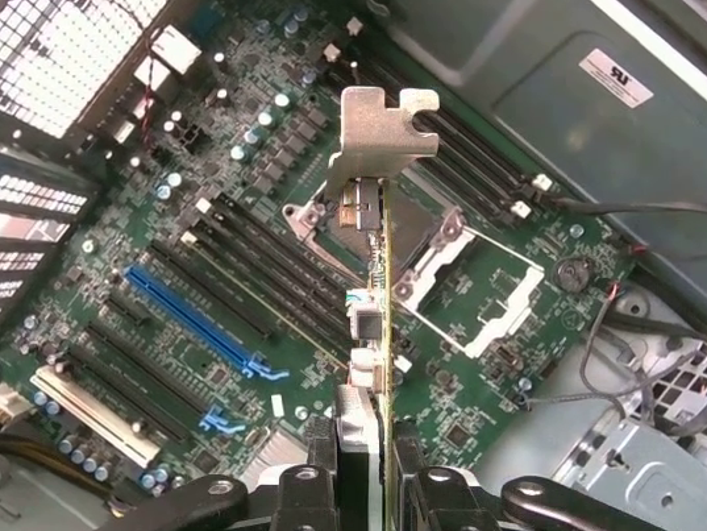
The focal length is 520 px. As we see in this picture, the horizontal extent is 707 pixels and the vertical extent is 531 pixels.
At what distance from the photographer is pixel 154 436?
0.31 m

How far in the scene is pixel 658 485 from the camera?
250mm

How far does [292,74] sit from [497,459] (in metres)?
0.28

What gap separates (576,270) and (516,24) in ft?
0.52

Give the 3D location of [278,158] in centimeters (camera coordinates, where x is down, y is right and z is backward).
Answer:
(-6.4, -4.5, -31.0)

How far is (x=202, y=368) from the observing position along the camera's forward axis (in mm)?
313

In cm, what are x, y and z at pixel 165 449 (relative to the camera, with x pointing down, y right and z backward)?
(11.4, -11.6, -31.1)

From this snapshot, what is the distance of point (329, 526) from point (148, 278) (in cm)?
25.0

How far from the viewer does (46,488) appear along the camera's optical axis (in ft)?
0.93

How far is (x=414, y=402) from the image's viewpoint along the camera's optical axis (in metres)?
0.32

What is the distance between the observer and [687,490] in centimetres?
25.1

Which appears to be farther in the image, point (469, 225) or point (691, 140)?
point (469, 225)

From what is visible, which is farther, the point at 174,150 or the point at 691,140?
the point at 174,150

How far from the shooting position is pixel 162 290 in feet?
1.01

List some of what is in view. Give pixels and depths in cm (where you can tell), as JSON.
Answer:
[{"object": "gpu", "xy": [375, 314]}, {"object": "CPU socket", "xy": [466, 268], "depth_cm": 32.5}]

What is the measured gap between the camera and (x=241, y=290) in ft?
1.03

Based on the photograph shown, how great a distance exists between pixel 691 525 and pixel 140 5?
0.37 m
